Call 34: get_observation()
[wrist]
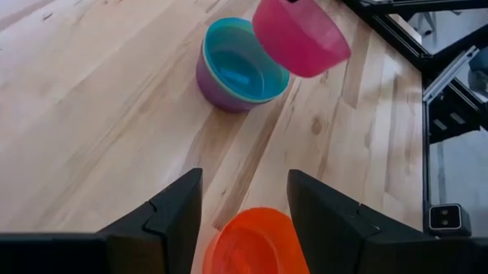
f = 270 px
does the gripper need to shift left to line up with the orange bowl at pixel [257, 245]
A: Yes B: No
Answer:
B: No
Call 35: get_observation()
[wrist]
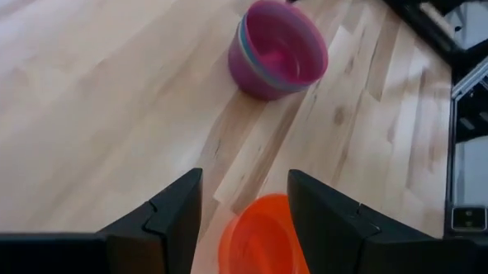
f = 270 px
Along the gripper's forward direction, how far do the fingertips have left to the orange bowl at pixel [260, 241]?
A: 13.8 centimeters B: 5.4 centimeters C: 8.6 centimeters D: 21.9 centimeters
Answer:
A: 13.8 centimeters
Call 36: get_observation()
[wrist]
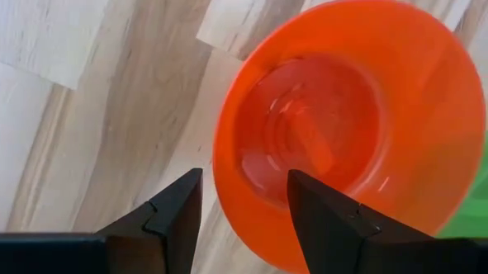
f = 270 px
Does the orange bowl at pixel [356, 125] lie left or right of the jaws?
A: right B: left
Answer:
A: right
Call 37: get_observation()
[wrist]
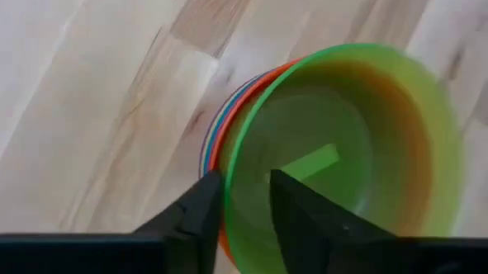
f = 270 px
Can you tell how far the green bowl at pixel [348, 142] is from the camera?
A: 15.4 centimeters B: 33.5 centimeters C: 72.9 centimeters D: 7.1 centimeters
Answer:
A: 15.4 centimeters
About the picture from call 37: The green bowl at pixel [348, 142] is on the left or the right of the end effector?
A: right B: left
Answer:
A: right
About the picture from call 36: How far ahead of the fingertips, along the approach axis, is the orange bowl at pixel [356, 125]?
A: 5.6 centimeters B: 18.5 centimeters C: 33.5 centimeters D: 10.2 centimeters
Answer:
A: 5.6 centimeters
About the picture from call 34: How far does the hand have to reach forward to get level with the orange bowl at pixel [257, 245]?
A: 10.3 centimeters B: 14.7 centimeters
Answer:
B: 14.7 centimeters
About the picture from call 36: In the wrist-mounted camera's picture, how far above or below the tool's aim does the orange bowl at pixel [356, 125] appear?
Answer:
up: 0.7 centimeters
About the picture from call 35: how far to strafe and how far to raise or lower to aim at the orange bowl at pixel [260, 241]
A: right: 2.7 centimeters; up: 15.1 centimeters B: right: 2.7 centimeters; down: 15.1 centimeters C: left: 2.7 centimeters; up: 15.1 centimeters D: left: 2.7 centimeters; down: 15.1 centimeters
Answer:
B: right: 2.7 centimeters; down: 15.1 centimeters
